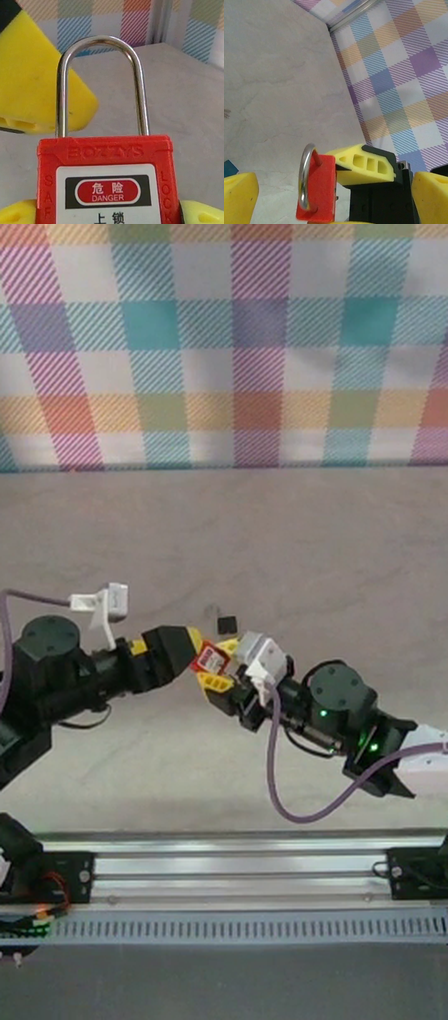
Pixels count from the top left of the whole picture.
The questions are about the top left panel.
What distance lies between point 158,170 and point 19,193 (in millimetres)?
314

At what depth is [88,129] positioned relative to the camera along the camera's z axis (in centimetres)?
48.7

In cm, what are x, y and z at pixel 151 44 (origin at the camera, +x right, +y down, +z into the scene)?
(10.6, -18.1, 86.3)

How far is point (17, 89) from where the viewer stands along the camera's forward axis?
0.447ft

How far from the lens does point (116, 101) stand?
22.17 inches

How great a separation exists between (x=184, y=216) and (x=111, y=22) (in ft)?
2.41

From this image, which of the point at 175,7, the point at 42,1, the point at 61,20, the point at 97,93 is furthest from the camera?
the point at 175,7

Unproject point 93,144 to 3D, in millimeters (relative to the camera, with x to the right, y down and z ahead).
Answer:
(-5, 9, 90)

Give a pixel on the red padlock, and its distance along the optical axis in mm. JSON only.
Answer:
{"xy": [107, 220], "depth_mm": 82}

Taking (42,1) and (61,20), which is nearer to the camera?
(42,1)

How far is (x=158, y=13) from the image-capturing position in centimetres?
82.7

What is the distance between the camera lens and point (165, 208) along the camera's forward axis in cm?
8.5

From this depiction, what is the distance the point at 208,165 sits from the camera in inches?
17.43

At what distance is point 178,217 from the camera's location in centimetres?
8.3

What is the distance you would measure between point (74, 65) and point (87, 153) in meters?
0.59

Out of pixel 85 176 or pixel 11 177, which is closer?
pixel 85 176

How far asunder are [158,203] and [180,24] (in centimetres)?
77.4

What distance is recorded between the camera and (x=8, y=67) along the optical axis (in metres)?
0.14
